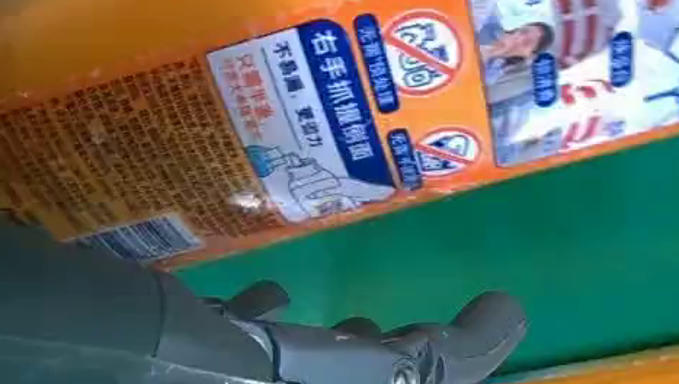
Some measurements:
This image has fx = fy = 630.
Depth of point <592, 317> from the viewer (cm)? 22.4
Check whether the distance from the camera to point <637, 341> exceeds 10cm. Yep
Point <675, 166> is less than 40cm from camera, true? Yep
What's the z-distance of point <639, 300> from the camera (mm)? 217
